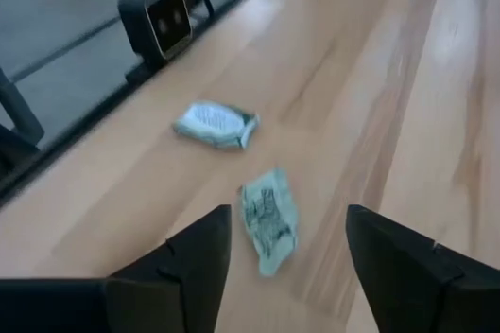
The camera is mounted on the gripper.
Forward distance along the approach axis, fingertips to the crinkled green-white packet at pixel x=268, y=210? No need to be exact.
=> 4 centimeters
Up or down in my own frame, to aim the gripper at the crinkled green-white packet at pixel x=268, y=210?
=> down
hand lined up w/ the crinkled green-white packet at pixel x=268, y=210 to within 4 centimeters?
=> yep
